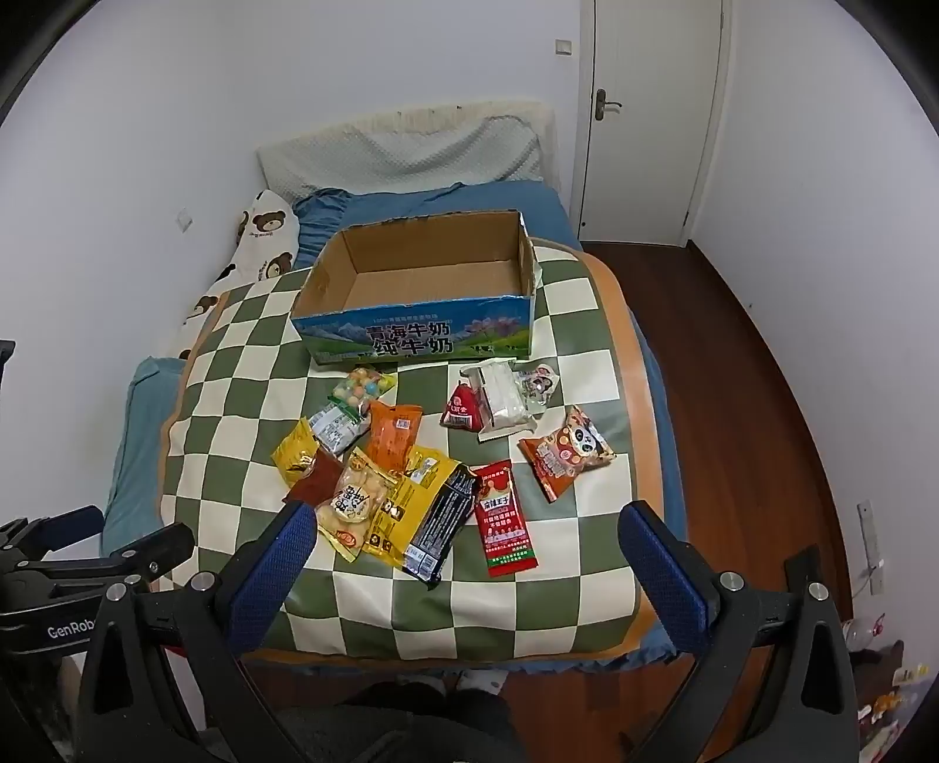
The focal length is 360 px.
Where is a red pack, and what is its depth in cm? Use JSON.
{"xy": [506, 544], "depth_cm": 43.8}
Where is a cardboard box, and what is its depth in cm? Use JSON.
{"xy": [441, 287], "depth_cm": 64.9}
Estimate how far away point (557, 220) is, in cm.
143.0
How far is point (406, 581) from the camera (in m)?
0.442
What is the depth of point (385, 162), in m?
1.554
